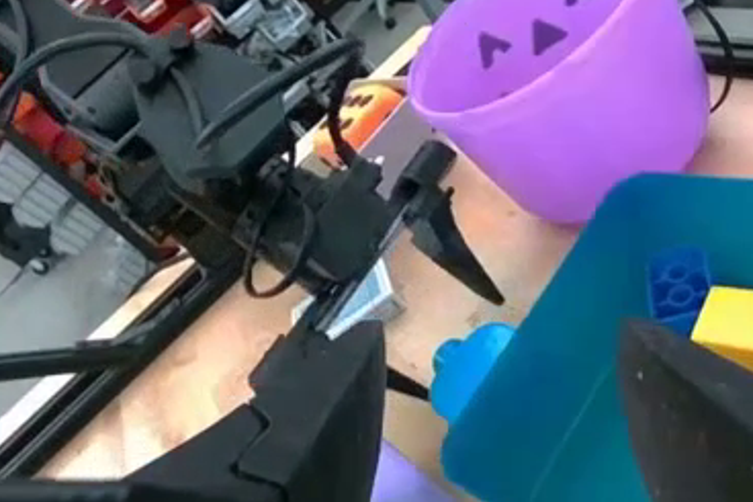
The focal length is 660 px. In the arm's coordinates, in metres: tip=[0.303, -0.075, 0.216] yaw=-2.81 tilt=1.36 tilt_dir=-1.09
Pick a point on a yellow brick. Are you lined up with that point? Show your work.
Yellow brick: at (745, 328)
Going straight down, the gripper lands: below the picture
Gap right in the picture ≈ 0.033 m
Gap up in the picture ≈ 0.133 m
Picture right, in the arm's axes = (cos(yaw), sin(yaw)) = (cos(-2.81), sin(-2.81)) = (-0.946, -0.326)
Picture up, in the arm's axes = (-sin(yaw), cos(yaw)) = (0.326, -0.946)
Move = gap right · picture right + gap up · picture up = 0.033 · (-0.946, -0.326) + 0.133 · (0.326, -0.946) = (0.012, -0.137) m
New position = tip + move = (0.303, -0.075) + (0.012, -0.137) = (0.315, -0.212) m
Length of the move = √(0.012² + (-0.137)²) = 0.138 m
Lined up (within 0.02 m)? 0.138 ≥ 0.02, so no
